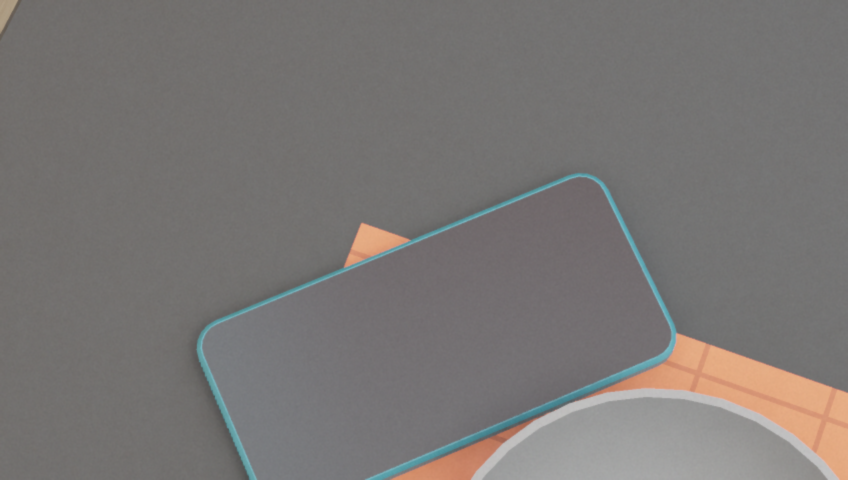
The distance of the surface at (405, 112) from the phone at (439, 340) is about 9 centimeters.
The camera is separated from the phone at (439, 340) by 95 centimeters.
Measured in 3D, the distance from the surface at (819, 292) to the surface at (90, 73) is 28 centimeters.
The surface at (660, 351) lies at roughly 95 centimeters from the camera.
